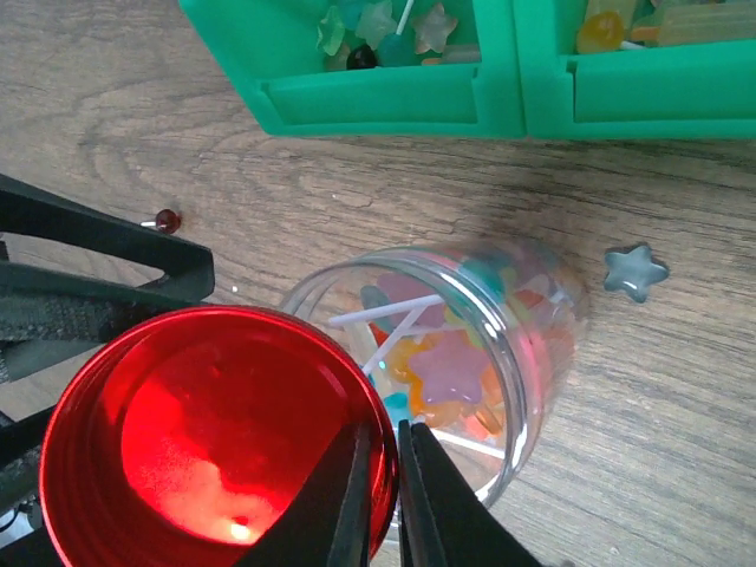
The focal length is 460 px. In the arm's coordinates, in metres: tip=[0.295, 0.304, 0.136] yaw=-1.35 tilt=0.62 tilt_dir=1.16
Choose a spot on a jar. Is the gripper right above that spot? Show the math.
Jar: pixel (463, 331)
Going straight down, the gripper lands at: (383, 449)
Error right in the picture ~ 0.008 m
Error up in the picture ~ 0.022 m
Picture right, in the arm's axes = (cos(yaw), sin(yaw)) = (cos(-1.35), sin(-1.35)) = (0.219, -0.976)
Picture up, in the arm's axes = (-sin(yaw), cos(yaw)) = (0.976, 0.219)
Move = error right * picture right + error up * picture up = 0.008 * (0.219, -0.976) + 0.022 * (0.976, 0.219) = (0.023, -0.003) m
New position = tip + move = (0.295, 0.304) + (0.023, -0.003) = (0.318, 0.301) m
Length of the move = sqrt(0.023**2 + (-0.003)**2) = 0.023 m
Lined up (within 0.02 m)? 0.023 >= 0.02, so no
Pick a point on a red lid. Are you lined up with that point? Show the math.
Red lid: pixel (190, 431)
Going straight down, the gripper lands at: (383, 449)
Error right in the picture ~ -0.037 m
Error up in the picture ~ 0.002 m
Picture right, in the arm's axes = (cos(yaw), sin(yaw)) = (cos(-1.35), sin(-1.35)) = (0.219, -0.976)
Picture up, in the arm's axes = (-sin(yaw), cos(yaw)) = (0.976, 0.219)
Move = error right * picture right + error up * picture up = -0.037 * (0.219, -0.976) + 0.002 * (0.976, 0.219) = (-0.006, 0.037) m
New position = tip + move = (0.295, 0.304) + (-0.006, 0.037) = (0.289, 0.341) m
Length of the move = sqrt((-0.006)**2 + 0.037**2) = 0.037 m
Lined up (within 0.02 m)? 0.037 >= 0.02, so no
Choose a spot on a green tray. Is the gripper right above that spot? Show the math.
Green tray: pixel (528, 88)
Going straight down, the gripper lands at: (383, 449)
Error right in the picture ~ 0.011 m
Error up in the picture ~ 0.090 m
Picture right, in the arm's axes = (cos(yaw), sin(yaw)) = (cos(-1.35), sin(-1.35)) = (0.219, -0.976)
Picture up, in the arm's axes = (-sin(yaw), cos(yaw)) = (0.976, 0.219)
Move = error right * picture right + error up * picture up = 0.011 * (0.219, -0.976) + 0.090 * (0.976, 0.219) = (0.090, 0.009) m
New position = tip + move = (0.295, 0.304) + (0.090, 0.009) = (0.385, 0.313) m
Length of the move = sqrt(0.090**2 + 0.009**2) = 0.090 m
Lined up (within 0.02 m)? 0.090 >= 0.02, so no
